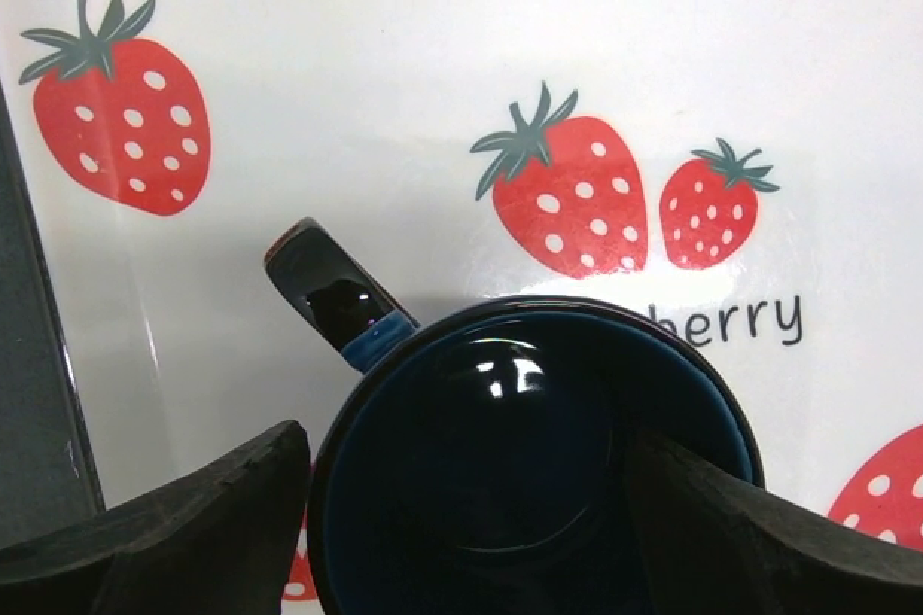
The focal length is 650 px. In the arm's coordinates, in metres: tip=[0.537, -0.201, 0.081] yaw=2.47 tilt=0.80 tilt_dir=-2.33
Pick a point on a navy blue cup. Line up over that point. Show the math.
Navy blue cup: at (475, 559)
Where the gripper would land: (464, 440)
Gap right in the picture ≈ 0.003 m
Gap up in the picture ≈ -0.027 m
Picture right, in the arm's axes = (cos(yaw), sin(yaw)) = (cos(2.47), sin(2.47)) = (-0.783, 0.622)
Picture up, in the arm's axes = (-sin(yaw), cos(yaw)) = (-0.622, -0.783)
Move = gap right * picture right + gap up * picture up = 0.003 * (-0.783, 0.622) + (-0.027) * (-0.622, -0.783) = (0.014, 0.023) m
Goal = tip + move = (0.537, -0.201) + (0.014, 0.023) = (0.551, -0.178) m
Length of the move = sqrt(0.014^2 + 0.023^2) = 0.027 m
Lined up to begin with (within 0.02 m)? 0.027 >= 0.02, so no
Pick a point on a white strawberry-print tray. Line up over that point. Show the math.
White strawberry-print tray: at (804, 174)
Where the gripper would land: (464, 440)
Gap right in the picture ≈ 0.114 m
Gap up in the picture ≈ 0.074 m
Picture right, in the arm's axes = (cos(yaw), sin(yaw)) = (cos(2.47), sin(2.47)) = (-0.783, 0.622)
Picture up, in the arm's axes = (-sin(yaw), cos(yaw)) = (-0.622, -0.783)
Move = gap right * picture right + gap up * picture up = 0.114 * (-0.783, 0.622) + 0.074 * (-0.622, -0.783) = (-0.135, 0.013) m
Goal = tip + move = (0.537, -0.201) + (-0.135, 0.013) = (0.402, -0.188) m
Length of the move = sqrt((-0.135)^2 + 0.013^2) = 0.136 m
Lined up to begin with (within 0.02 m)? 0.136 >= 0.02, so no
